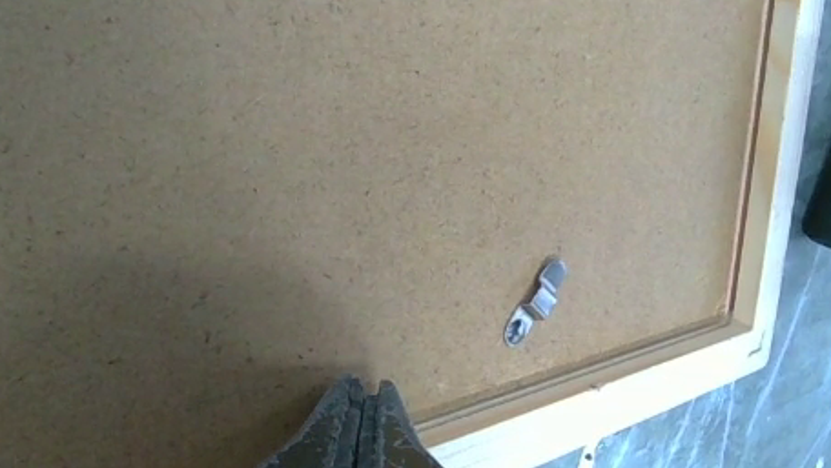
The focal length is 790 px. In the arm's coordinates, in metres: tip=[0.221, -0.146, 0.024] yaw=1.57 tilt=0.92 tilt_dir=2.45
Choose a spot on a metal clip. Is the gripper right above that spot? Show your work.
Metal clip: pixel (534, 310)
Going straight down, the gripper lands at: (347, 384)
Gap right in the image ≈ 0.051 m
Gap up in the image ≈ 0.008 m
Image right, in the arm's axes = (cos(yaw), sin(yaw)) = (cos(1.57), sin(1.57)) = (0.001, 1.000)
Image up, in the arm's axes = (-sin(yaw), cos(yaw)) = (-1.000, 0.001)
Move = gap right · image right + gap up · image up = 0.051 · (0.001, 1.000) + 0.008 · (-1.000, 0.001) = (-0.008, 0.051) m
Target = tip + move = (0.221, -0.146) + (-0.008, 0.051) = (0.213, -0.095) m
Distance to move = √((-0.008)² + 0.051²) = 0.052 m
Lined up (within 0.02 m)? 0.052 ≥ 0.02, so no
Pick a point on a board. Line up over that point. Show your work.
Board: pixel (132, 142)
Going straight down, the gripper lands at: (347, 384)
Gap right in the image ≈ -0.040 m
Gap up in the image ≈ 0.047 m
Image right, in the arm's axes = (cos(yaw), sin(yaw)) = (cos(1.57), sin(1.57)) = (0.001, 1.000)
Image up, in the arm's axes = (-sin(yaw), cos(yaw)) = (-1.000, 0.001)
Move = gap right · image right + gap up · image up = -0.040 · (0.001, 1.000) + 0.047 · (-1.000, 0.001) = (-0.047, -0.040) m
Target = tip + move = (0.221, -0.146) + (-0.047, -0.040) = (0.174, -0.186) m
Distance to move = √((-0.047)² + (-0.040)²) = 0.062 m
Already lined up (within 0.02 m)? 0.062 ≥ 0.02, so no
